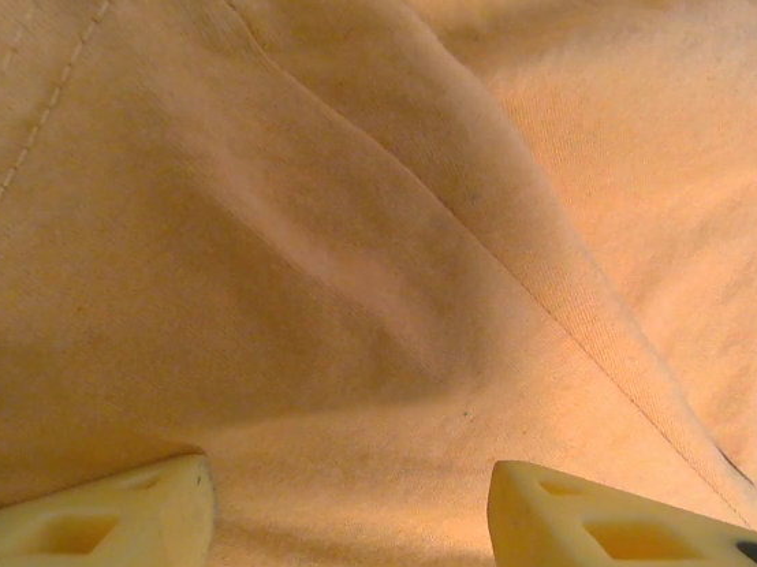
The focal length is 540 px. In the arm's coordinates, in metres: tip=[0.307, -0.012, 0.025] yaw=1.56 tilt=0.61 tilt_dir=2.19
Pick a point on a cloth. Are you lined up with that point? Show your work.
Cloth: pixel (369, 230)
Where the gripper would land if lowered vertically: (335, 472)
Error right in the picture ≈ 0.008 m
Error up in the picture ≈ 0.044 m
Picture right, in the arm's axes = (cos(yaw), sin(yaw)) = (cos(1.56), sin(1.56)) = (0.011, 1.000)
Picture up, in the arm's axes = (-sin(yaw), cos(yaw)) = (-1.000, 0.011)
Move = error right × picture right + error up × picture up = 0.008 × (0.011, 1.000) + 0.044 × (-1.000, 0.011) = (-0.044, 0.008) m
New position = tip + move = (0.307, -0.012) + (-0.044, 0.008) = (0.263, -0.004) m
Length of the move = √((-0.044)² + 0.008²) = 0.045 m
Lined up (within 0.02 m)? 0.045 ≥ 0.02, so no
